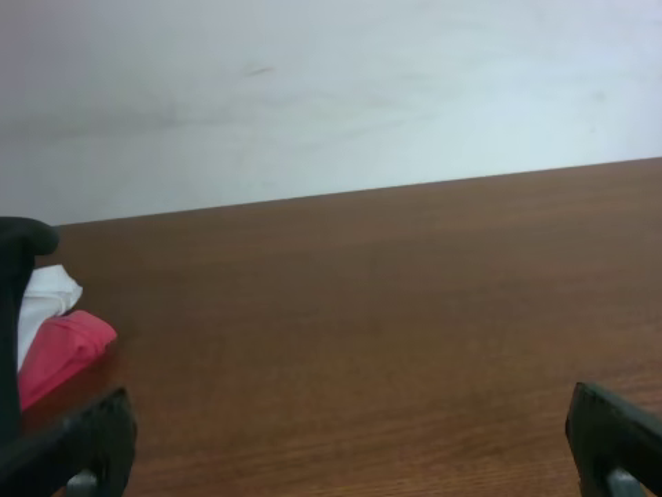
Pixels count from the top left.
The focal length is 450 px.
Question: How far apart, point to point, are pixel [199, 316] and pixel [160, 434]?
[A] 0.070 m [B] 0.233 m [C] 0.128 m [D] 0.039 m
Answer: [C] 0.128 m

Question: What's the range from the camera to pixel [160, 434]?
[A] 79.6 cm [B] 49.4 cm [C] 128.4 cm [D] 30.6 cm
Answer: [D] 30.6 cm

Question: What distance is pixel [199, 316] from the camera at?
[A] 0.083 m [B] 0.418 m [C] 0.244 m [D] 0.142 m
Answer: [B] 0.418 m

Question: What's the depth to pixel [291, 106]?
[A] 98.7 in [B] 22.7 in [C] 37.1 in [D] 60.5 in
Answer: [B] 22.7 in

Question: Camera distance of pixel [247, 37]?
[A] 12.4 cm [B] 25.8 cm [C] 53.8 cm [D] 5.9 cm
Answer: [C] 53.8 cm

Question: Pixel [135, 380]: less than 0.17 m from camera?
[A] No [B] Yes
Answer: [A] No

